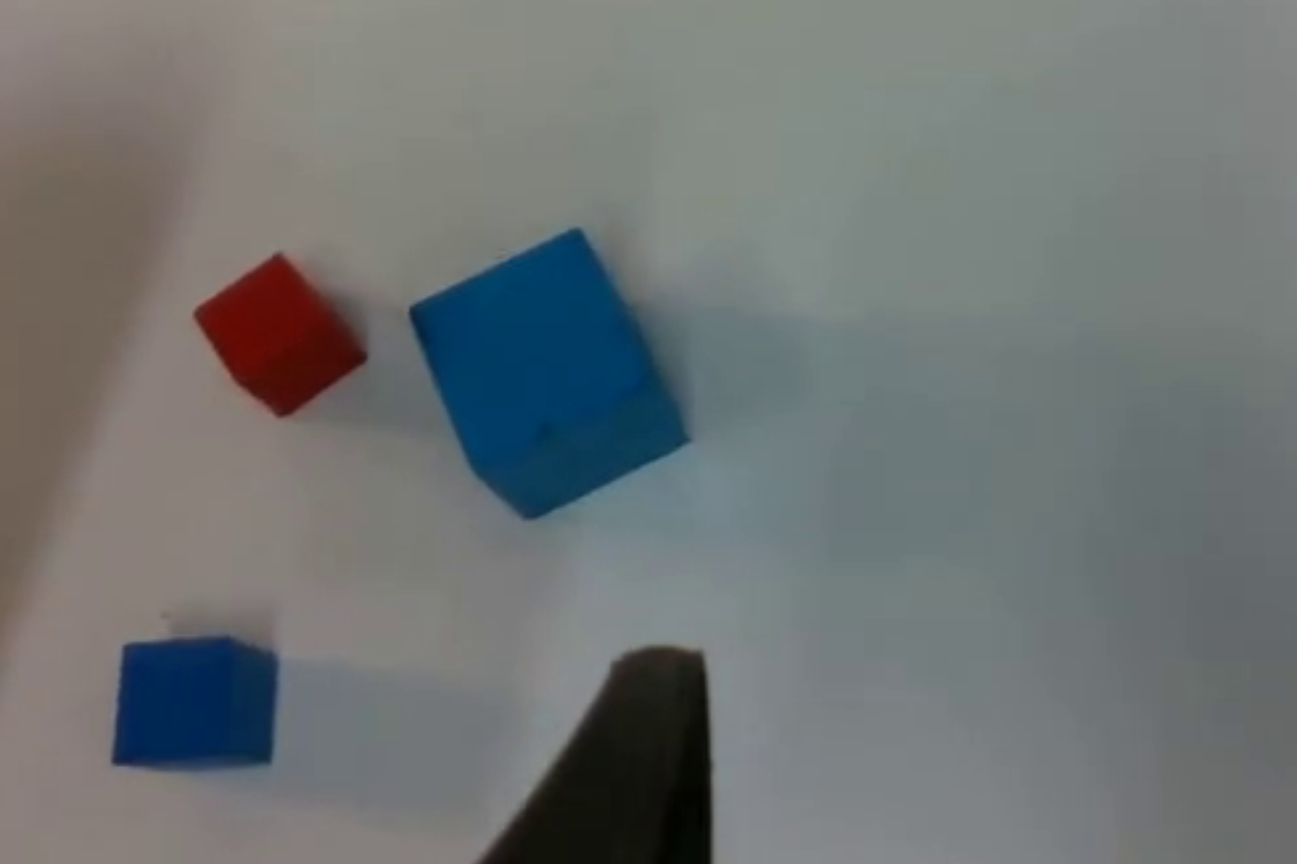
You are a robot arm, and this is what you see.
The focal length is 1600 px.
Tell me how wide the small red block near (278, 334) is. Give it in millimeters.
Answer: Roughly 32 mm.
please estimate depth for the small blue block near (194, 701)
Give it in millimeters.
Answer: Roughly 399 mm.
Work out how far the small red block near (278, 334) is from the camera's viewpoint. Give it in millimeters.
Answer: Roughly 436 mm.
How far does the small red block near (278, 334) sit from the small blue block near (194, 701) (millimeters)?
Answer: Roughly 98 mm.
